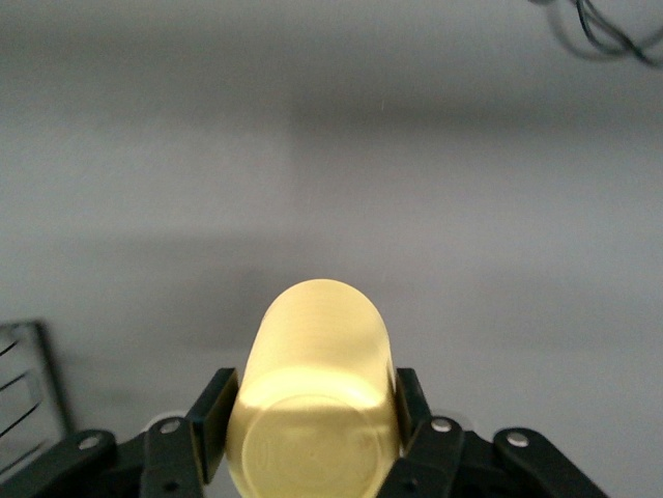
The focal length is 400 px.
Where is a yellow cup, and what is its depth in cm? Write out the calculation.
Pixel: (314, 424)
Opposite edges: (240, 389), (393, 389)
Span in pixels = 393 - 240 = 153 px
Physical span ≈ 5.4 cm
Depth = focal length · physical span / span in pixels = 400 · 5.4 / 153 = 14.1 cm
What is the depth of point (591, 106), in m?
0.369
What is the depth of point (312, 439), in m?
0.133
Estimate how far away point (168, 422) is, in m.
0.116
